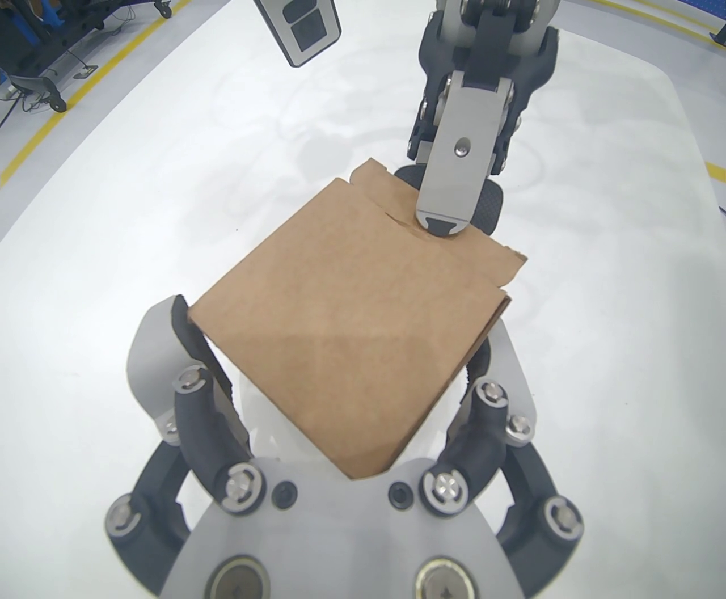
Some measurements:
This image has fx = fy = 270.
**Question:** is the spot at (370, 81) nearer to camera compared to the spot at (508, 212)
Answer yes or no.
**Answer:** no

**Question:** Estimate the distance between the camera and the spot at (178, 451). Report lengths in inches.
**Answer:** 3.1

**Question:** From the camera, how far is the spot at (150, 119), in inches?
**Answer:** 9.5

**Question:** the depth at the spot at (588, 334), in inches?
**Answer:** 6.8

